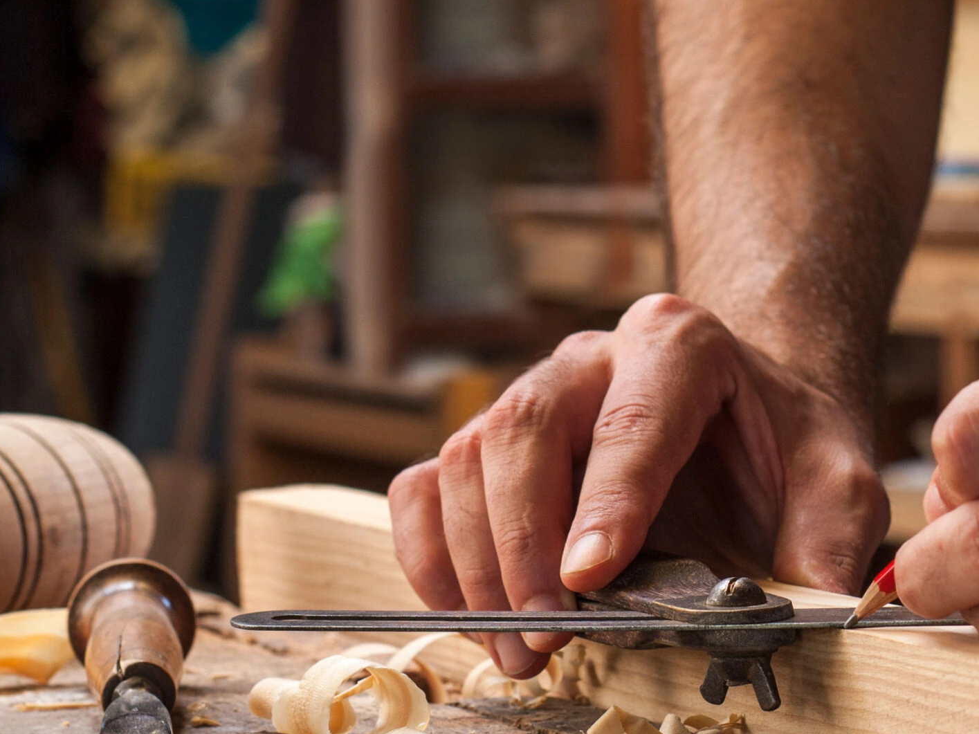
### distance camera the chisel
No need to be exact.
23 inches

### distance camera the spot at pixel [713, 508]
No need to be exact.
26 inches

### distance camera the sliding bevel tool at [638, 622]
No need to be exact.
21 inches

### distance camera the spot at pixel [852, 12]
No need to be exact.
31 inches

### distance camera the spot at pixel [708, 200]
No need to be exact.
30 inches

